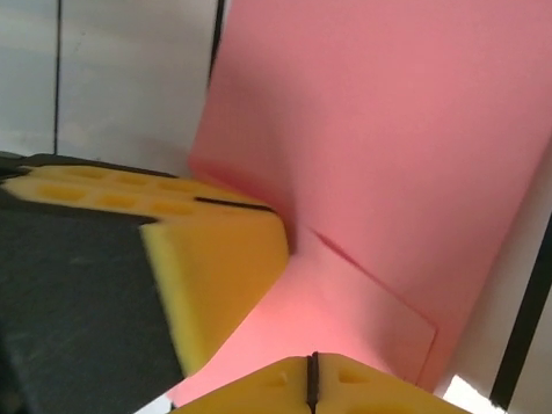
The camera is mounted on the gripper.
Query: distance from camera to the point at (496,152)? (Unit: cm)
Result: approx. 8.6 cm
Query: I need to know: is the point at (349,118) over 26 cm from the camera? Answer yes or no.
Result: no
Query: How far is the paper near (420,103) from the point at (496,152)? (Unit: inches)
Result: approx. 0.8 in
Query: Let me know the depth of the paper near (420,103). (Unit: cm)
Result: approx. 9.6 cm
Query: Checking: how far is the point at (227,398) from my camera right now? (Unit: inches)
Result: approx. 2.9 in
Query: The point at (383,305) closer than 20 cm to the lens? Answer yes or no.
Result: yes
